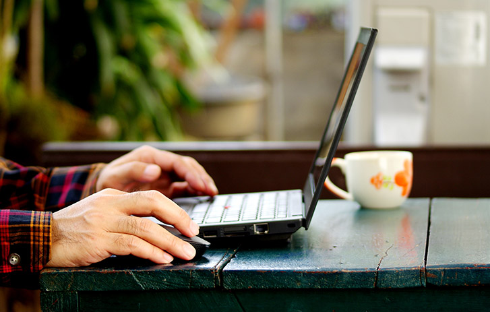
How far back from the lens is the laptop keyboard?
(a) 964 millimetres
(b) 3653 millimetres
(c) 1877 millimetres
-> (a)
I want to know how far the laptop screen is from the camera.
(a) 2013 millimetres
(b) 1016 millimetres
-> (b)
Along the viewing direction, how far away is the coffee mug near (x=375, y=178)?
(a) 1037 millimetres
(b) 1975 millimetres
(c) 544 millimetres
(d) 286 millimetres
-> (a)
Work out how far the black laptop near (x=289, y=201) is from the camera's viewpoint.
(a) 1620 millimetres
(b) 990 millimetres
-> (b)
